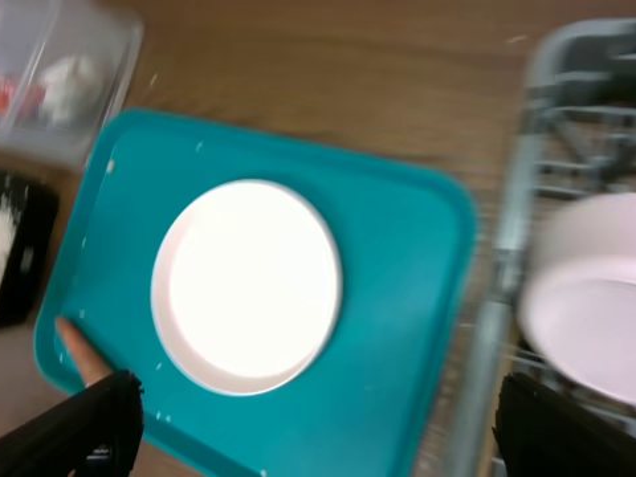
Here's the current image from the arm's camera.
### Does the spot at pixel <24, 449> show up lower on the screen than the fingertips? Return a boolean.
True.

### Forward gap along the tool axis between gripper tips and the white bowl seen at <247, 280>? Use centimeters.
Still 26.9 cm.

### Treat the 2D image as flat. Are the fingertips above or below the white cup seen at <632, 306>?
In the 2D image, the fingertips are below the white cup seen at <632, 306>.

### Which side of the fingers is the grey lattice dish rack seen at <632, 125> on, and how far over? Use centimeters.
That's 21.9 cm to the right.

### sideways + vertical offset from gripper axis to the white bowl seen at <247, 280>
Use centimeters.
Move the gripper 6.7 cm to the left and 12.9 cm down.

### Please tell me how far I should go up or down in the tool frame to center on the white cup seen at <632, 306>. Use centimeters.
For the arm to point straight at the white cup seen at <632, 306>, its up/down shift in the gripper's frame is 4.1 cm down.

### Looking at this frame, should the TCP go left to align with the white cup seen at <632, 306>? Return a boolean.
False

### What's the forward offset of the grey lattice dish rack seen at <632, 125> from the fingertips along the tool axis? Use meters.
0.234 m.

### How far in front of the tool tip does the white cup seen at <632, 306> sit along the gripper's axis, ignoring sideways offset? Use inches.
3.8 in along the approach axis.

